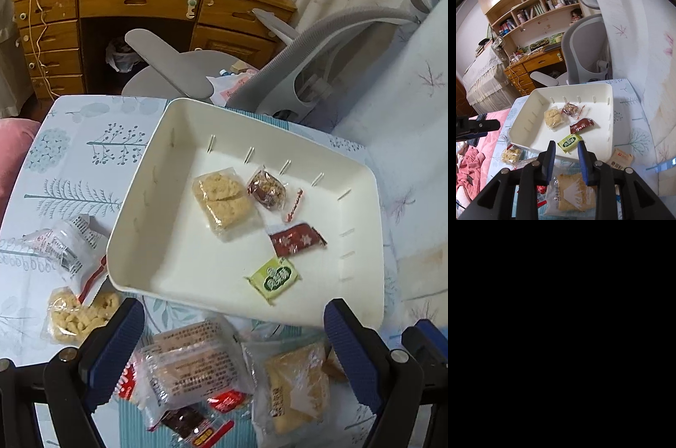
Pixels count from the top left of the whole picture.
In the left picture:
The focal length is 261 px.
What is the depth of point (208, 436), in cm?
24.0
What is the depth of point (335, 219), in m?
0.410
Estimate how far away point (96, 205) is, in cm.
31.6
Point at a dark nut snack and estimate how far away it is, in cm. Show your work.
Pixel: (266, 190)
Edge pixels: (252, 177), (284, 204)
Size in pixels = √((284 - 252)² + (204 - 177)²) = 42 px
Real size ≈ 6.0 cm
Depth = focal length × real size / size in pixels = 261 × 6.0 / 42 = 37.3 cm
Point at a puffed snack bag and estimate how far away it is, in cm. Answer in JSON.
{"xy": [76, 319], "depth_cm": 23.6}
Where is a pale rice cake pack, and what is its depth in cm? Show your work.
Pixel: (223, 201)
Edge pixels: (211, 172), (238, 225)
Size in pixels = √((238 - 211)² + (225 - 172)²) = 59 px
Real size ≈ 8.1 cm
Depth = focal length × real size / size in pixels = 261 × 8.1 / 59 = 35.8 cm
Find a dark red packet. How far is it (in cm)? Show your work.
Pixel: (296, 238)
Edge pixels: (294, 225), (301, 251)
Size in pixels = √((301 - 294)² + (251 - 225)²) = 27 px
Real size ≈ 3.8 cm
Depth = focal length × real size / size in pixels = 261 × 3.8 / 27 = 36.7 cm
